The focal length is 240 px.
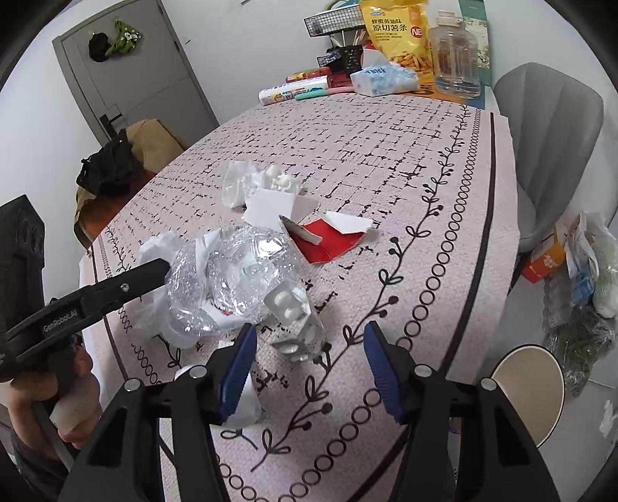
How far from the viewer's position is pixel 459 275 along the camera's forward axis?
14.1 cm

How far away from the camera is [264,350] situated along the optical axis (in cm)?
14.7

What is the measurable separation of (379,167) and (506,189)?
0.145 metres

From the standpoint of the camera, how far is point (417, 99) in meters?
0.359

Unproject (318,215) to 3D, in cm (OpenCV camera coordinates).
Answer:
(0.9, -4.5, 21.1)

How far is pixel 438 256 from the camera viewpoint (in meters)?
0.154

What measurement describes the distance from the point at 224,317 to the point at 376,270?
0.105 metres

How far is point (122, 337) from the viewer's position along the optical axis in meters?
0.187

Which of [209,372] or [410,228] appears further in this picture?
[410,228]

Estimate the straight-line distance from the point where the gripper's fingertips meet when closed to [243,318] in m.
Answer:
0.039

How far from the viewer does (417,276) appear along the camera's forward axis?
0.150 m

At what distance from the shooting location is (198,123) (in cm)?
151.1

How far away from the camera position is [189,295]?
0.138 metres

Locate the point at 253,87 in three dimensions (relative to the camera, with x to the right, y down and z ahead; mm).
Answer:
(-343, -1103, 1140)

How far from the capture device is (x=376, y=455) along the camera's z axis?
0.093 metres

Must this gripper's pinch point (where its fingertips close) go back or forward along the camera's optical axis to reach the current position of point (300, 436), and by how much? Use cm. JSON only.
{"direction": "back", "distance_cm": 2.0}

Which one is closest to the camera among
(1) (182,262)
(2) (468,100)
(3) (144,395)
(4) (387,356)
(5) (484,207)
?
(3) (144,395)

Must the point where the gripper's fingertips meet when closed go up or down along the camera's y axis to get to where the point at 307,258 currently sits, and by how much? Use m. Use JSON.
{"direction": "up", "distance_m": 0.041}

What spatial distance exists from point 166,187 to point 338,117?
0.353 meters

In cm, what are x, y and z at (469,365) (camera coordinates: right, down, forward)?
(9.4, 5.9, 10.7)

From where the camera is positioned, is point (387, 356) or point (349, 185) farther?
point (349, 185)

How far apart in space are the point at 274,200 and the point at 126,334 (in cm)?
20.8

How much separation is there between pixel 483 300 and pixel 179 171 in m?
0.537

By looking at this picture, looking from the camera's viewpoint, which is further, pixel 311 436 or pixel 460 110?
pixel 460 110

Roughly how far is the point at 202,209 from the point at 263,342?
20.9cm

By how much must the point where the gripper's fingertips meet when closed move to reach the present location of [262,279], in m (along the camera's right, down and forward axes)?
(-0.028, -0.028, 0.008)

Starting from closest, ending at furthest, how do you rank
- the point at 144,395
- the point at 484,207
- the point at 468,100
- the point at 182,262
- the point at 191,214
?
the point at 144,395 < the point at 182,262 < the point at 484,207 < the point at 191,214 < the point at 468,100
